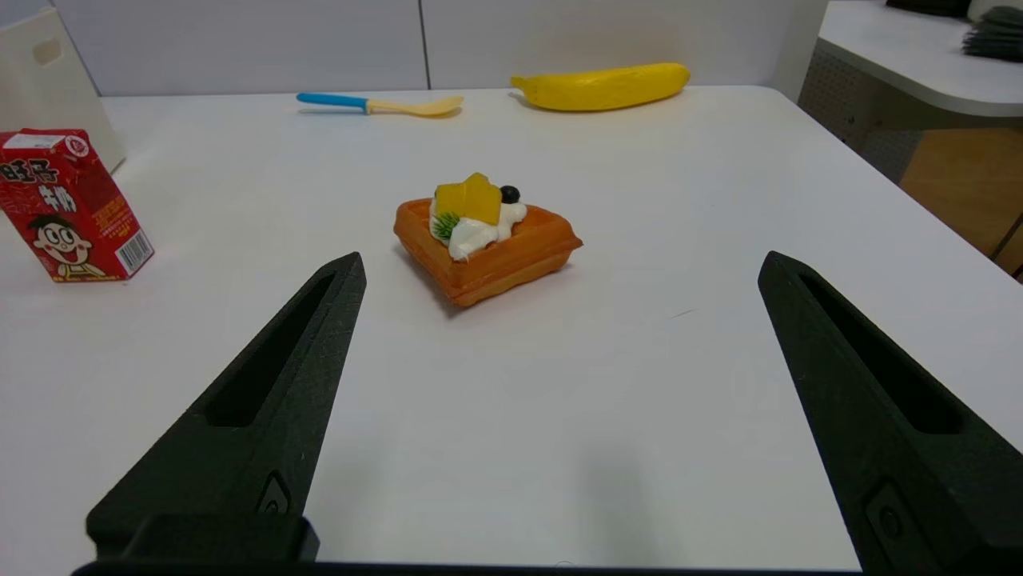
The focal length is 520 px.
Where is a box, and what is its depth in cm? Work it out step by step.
Location: (65, 209)
Edges: (19, 232), (111, 177)
Apparent span = sqrt((111 - 19)^2 + (232 - 177)^2) = 107 px
Actual span ≈ 5.9 cm
Distance from the camera = focal length * actual span / apparent span = 520 * 5.9 / 107 = 28.7 cm
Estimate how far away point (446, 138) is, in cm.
49.5
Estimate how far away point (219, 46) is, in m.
0.593
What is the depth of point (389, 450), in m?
0.220
